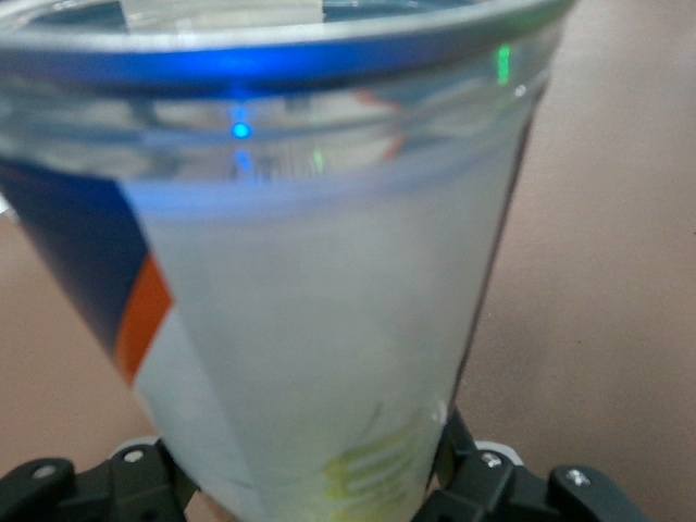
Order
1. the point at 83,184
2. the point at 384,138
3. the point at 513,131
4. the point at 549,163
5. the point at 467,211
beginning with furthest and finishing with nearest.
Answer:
the point at 513,131 → the point at 549,163 → the point at 467,211 → the point at 384,138 → the point at 83,184

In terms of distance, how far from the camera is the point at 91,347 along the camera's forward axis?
27.1 centimetres

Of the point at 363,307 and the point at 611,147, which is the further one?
the point at 611,147

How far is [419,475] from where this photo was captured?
0.15 meters

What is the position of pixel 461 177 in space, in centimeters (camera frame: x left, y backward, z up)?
(-7.8, -29.6, 6.2)

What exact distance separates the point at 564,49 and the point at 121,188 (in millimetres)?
677

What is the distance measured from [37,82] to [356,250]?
0.628ft

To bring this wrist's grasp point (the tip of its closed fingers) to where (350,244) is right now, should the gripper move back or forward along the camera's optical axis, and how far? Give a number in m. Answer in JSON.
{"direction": "forward", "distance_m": 0.020}

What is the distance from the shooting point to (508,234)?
1.091 feet

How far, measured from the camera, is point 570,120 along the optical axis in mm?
466

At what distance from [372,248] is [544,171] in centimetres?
27.6

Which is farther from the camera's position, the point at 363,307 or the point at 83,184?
the point at 83,184

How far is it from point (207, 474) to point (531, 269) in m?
0.25

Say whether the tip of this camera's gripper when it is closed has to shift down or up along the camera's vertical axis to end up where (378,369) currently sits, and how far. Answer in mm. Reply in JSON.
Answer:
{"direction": "up", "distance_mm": 24}

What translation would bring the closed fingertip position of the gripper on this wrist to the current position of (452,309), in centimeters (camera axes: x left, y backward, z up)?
(-6.5, -6.3, 3.9)

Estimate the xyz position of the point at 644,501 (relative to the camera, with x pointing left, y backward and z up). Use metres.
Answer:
(-0.136, -0.194, -0.109)

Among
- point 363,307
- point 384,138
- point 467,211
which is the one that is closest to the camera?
point 363,307

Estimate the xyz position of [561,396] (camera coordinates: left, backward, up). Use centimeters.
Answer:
(-11.7, -23.3, -7.3)

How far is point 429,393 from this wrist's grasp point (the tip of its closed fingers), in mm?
46

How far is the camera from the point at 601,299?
0.28m

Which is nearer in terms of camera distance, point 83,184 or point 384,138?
point 83,184

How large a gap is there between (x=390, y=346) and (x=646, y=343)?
0.613ft

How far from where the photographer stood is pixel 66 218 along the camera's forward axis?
204mm

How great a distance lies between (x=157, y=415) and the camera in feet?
0.46

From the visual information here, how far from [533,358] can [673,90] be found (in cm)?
46.8

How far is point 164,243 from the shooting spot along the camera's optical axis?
0.528 feet

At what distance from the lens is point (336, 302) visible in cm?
16.1
